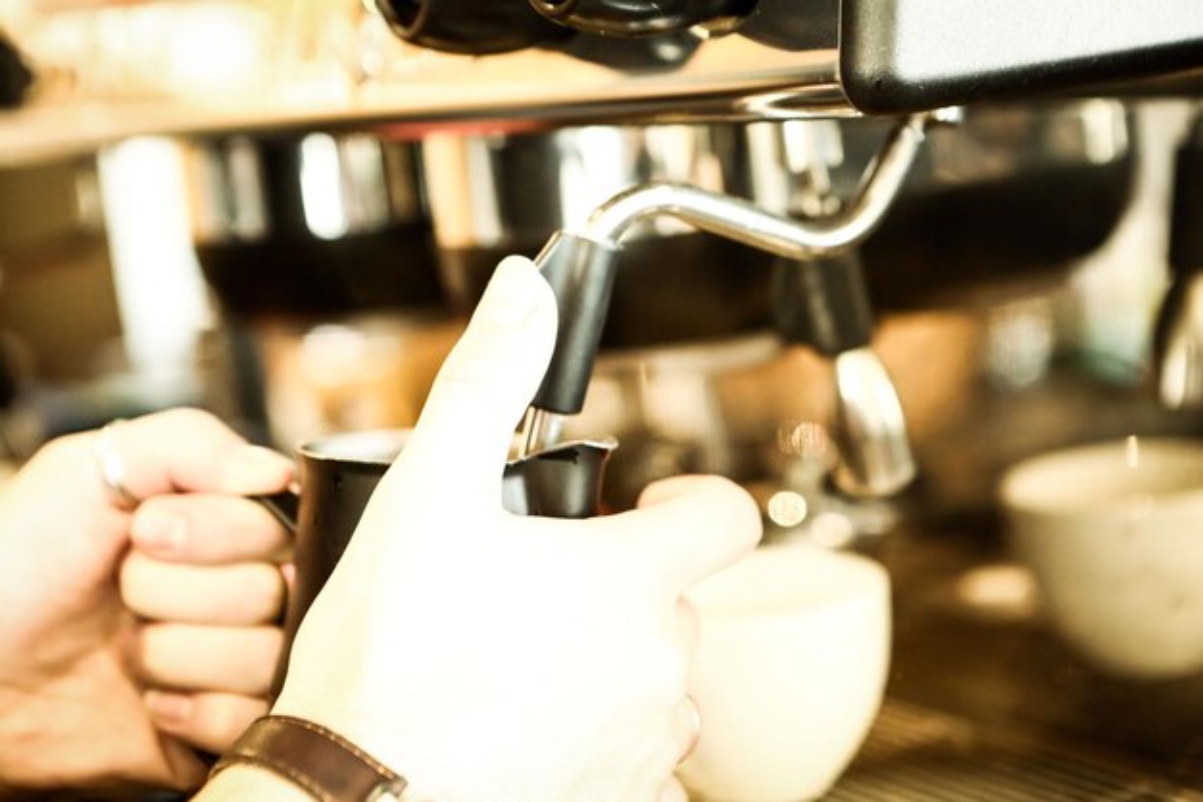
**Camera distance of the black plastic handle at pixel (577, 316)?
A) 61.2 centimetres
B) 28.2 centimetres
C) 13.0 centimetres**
A

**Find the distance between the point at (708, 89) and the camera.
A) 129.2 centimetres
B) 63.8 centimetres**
B

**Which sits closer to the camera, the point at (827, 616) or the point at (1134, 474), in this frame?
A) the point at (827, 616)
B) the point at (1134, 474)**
A

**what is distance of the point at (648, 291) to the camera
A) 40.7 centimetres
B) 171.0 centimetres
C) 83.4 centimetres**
C

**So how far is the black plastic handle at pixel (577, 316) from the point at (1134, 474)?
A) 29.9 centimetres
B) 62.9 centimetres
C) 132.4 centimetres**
A

